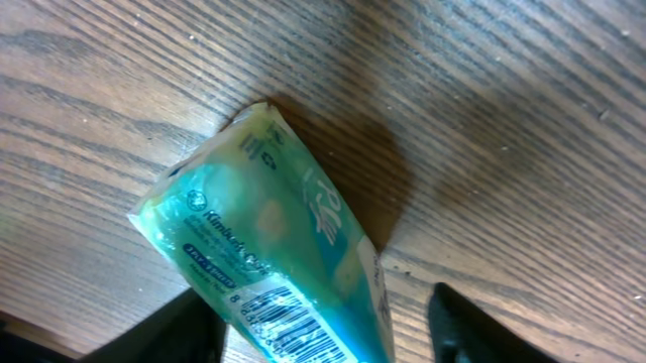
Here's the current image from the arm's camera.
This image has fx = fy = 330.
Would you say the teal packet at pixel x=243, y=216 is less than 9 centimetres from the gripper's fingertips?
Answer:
yes
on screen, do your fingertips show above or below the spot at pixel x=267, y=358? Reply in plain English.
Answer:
In the picture, the fingertips are above the spot at pixel x=267, y=358.
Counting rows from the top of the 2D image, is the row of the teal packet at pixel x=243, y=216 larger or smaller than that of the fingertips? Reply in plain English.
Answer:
The row number is smaller for the teal packet at pixel x=243, y=216.
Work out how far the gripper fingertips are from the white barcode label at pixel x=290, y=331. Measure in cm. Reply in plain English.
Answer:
I estimate 2.3 centimetres.
